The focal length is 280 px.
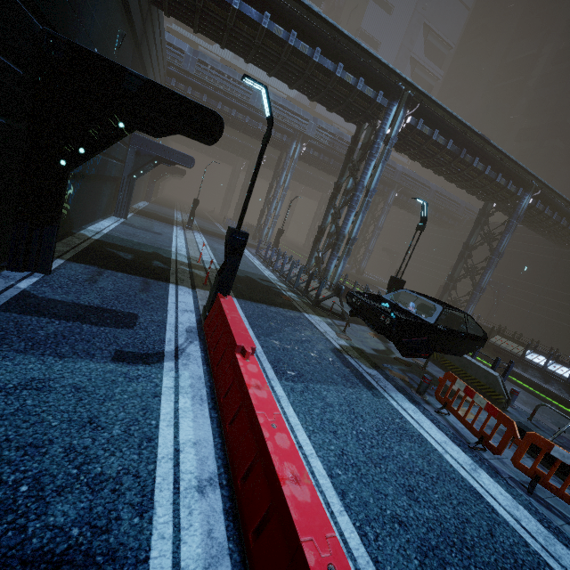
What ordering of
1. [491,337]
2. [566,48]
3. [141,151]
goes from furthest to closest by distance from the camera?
[566,48] > [491,337] > [141,151]

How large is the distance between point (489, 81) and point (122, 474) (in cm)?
8290

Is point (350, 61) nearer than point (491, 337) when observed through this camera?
Yes

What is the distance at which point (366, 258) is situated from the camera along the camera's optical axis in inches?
1442

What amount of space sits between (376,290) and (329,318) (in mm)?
20389

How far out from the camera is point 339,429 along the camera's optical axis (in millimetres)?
5027

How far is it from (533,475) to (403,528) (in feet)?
11.7

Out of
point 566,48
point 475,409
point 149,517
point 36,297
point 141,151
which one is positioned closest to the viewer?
point 149,517

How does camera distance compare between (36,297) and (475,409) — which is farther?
(475,409)

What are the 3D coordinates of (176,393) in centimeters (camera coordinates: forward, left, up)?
(449, 170, -170)

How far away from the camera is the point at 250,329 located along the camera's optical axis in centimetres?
795

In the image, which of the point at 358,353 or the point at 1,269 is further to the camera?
the point at 358,353

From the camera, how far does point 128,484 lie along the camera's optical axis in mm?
2957

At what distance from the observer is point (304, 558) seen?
213cm

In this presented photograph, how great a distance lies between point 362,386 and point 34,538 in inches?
241

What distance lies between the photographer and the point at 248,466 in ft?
10.6

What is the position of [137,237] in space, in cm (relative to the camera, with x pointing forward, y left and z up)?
(1400, 724, 234)

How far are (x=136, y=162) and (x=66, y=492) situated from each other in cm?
1791

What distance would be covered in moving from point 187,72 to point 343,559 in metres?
30.8

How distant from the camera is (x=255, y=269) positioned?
1656cm

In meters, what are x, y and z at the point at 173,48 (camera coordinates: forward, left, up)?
(23.14, 9.08, 19.20)

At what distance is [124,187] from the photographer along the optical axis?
1681 cm

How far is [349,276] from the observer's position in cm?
3534
